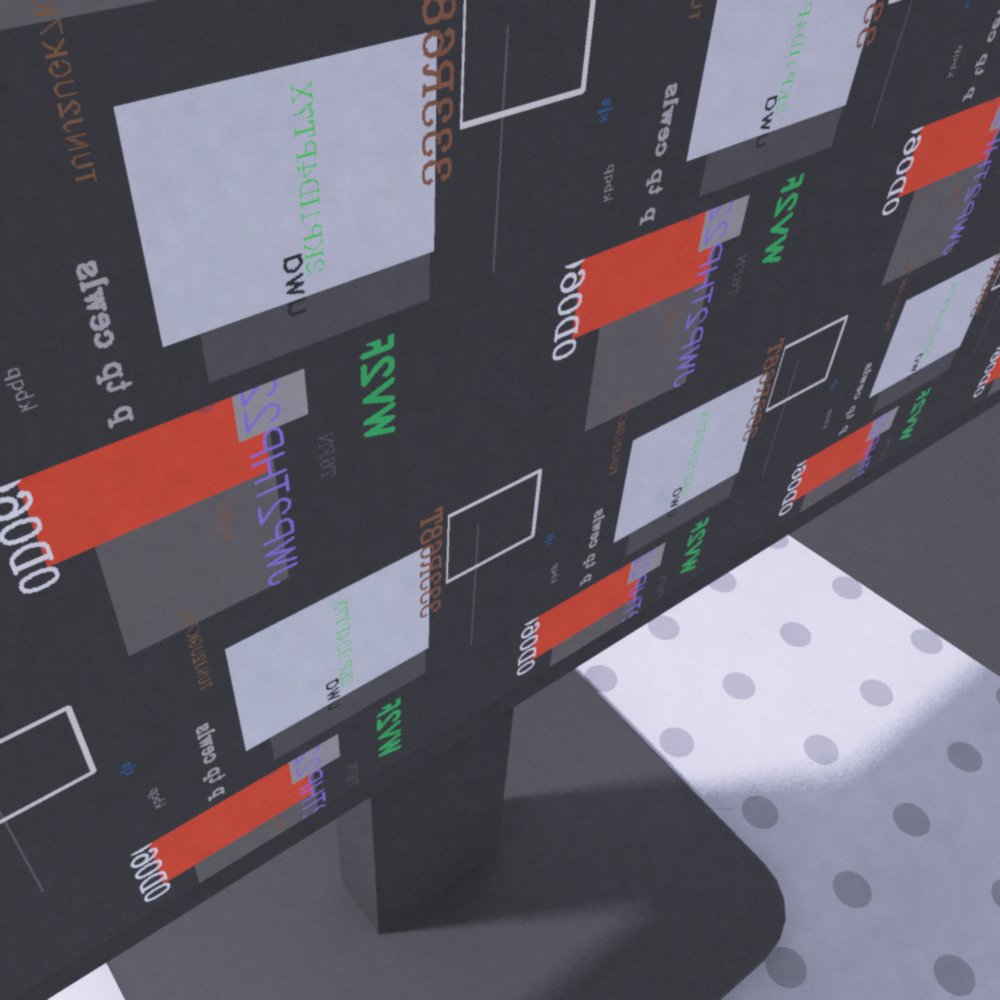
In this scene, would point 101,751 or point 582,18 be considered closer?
point 582,18

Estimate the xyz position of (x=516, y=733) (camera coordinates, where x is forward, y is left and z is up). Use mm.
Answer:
(451, -7, -99)

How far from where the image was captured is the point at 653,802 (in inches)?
17.00

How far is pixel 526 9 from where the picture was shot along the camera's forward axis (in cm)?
16.9

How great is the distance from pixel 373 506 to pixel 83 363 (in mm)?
76

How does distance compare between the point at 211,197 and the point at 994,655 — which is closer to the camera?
the point at 211,197

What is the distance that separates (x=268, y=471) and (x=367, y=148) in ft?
0.201

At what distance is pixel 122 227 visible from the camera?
5.82 inches

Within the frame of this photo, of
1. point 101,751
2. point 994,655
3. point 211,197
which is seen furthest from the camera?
point 994,655

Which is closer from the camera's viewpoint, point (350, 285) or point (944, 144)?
point (350, 285)

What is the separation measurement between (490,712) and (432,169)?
0.181m

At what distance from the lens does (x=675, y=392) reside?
0.886 ft

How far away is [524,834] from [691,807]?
7.0cm

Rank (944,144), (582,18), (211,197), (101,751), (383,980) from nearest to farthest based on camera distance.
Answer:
(211,197), (582,18), (101,751), (944,144), (383,980)

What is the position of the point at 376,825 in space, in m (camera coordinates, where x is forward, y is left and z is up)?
(0.333, 0.039, -0.102)

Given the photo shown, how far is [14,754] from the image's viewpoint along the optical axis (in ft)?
0.646

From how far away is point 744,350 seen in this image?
0.279 meters

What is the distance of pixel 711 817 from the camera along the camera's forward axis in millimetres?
428

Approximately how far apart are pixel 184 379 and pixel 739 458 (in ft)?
0.625

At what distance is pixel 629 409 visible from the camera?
0.261 meters

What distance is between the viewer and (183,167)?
14.8 centimetres

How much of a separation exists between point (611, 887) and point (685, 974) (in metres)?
0.040

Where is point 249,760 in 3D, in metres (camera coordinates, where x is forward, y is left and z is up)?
(0.247, 0.058, -0.061)
